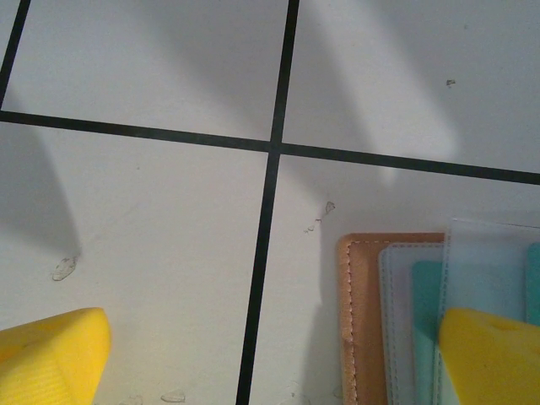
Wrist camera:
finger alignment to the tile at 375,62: Right by 36 mm, up by 65 mm.
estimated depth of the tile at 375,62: 118 mm.
